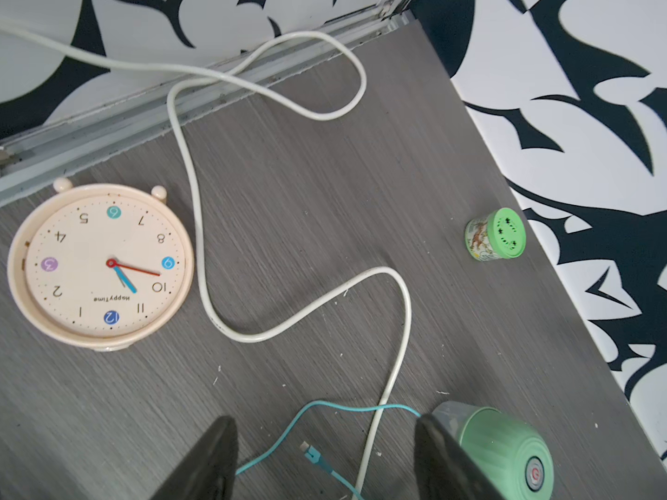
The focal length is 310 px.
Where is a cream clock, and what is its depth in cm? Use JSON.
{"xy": [101, 265], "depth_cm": 24.2}
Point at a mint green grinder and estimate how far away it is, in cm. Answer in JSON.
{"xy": [503, 463], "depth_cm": 29.6}
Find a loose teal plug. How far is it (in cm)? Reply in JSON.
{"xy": [314, 455], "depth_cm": 31.2}
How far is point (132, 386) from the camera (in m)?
0.268
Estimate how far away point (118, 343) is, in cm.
24.2
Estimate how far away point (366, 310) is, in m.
0.378
